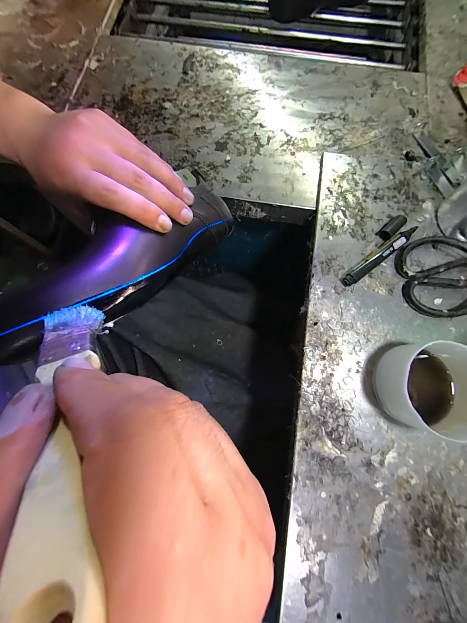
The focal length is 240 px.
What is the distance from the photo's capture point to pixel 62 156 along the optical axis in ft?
0.576

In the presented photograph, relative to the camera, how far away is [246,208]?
1.194 ft

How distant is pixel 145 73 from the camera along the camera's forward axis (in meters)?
0.412

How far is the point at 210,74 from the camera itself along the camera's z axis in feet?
1.333

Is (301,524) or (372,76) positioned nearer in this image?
(301,524)

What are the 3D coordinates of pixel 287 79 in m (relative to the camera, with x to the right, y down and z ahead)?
(0.091, -0.392, 0.400)

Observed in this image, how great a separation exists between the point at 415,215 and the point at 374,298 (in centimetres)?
14.2

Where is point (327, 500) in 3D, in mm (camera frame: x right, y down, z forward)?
(103, 209, 261)

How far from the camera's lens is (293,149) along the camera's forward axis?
1.201 ft

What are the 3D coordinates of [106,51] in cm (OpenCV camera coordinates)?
(-22.9, -46.9, 42.6)

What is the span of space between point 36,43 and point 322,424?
2.596ft

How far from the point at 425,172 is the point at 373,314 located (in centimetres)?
23.7

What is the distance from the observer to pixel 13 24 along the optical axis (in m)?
0.447

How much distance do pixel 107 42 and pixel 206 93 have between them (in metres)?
0.229

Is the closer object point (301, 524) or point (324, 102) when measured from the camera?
point (301, 524)

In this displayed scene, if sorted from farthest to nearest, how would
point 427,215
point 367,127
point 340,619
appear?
point 367,127 > point 427,215 > point 340,619

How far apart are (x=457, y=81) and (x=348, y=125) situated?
190 mm

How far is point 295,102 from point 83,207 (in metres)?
0.388

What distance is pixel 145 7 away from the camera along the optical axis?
53.6 centimetres

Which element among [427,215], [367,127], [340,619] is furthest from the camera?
[367,127]

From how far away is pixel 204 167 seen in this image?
0.361 m

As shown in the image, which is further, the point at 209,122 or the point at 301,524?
the point at 209,122

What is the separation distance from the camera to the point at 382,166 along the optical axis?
1.154 feet
